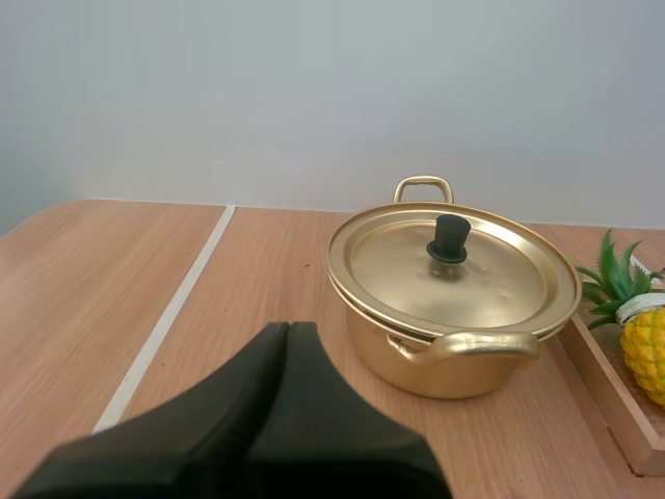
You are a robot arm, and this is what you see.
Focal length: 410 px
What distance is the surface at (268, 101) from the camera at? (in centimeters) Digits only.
42.9
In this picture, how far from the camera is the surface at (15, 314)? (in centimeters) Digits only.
32.4
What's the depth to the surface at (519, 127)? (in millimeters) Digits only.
430
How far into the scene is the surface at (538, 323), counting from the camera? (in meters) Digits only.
0.227
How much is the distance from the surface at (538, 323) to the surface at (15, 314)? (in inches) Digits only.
15.3
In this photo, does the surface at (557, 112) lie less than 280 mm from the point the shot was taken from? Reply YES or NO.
NO
